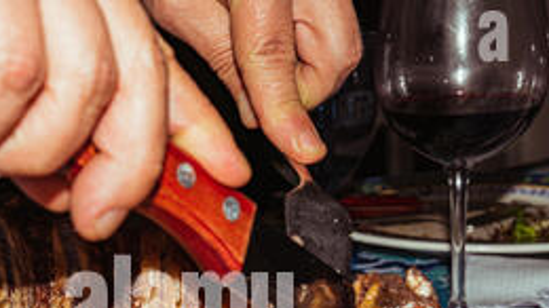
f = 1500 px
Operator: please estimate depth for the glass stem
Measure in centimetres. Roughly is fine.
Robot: About 81 cm from the camera.
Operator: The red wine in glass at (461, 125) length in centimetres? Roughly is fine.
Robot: Roughly 7 cm at its longest.
